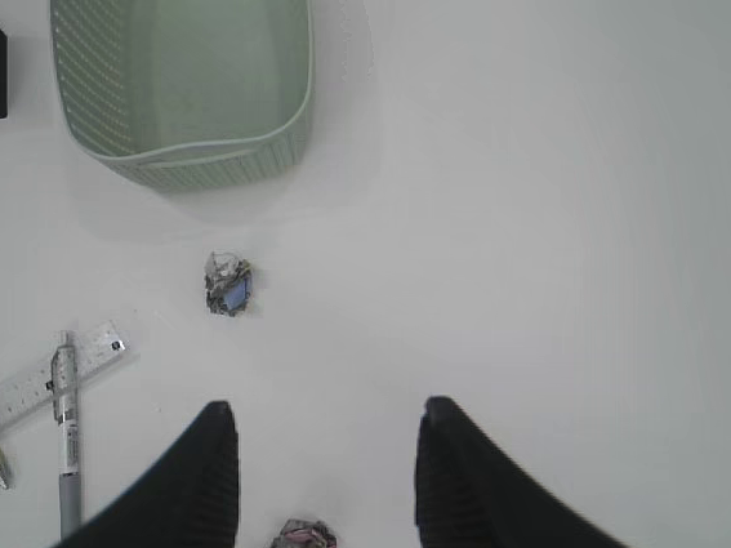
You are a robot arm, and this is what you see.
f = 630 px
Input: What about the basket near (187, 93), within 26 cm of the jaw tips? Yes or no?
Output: No.
